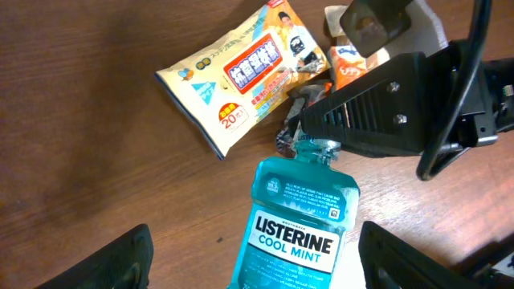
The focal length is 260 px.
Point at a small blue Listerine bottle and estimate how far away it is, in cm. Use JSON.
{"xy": [303, 193], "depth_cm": 15.0}
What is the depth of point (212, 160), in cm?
35.3
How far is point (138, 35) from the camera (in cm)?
34.3
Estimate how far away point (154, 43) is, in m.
0.35
